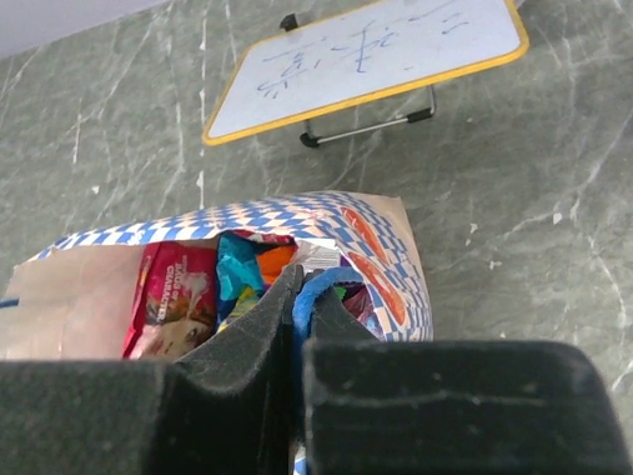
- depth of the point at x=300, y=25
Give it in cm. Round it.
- 61 centimeters
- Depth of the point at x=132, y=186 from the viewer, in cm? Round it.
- 67 centimeters
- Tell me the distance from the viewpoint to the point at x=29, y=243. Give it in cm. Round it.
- 73 centimeters
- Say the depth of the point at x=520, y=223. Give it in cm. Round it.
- 47 centimeters
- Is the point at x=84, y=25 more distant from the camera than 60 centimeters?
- Yep
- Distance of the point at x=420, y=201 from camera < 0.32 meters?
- Nope
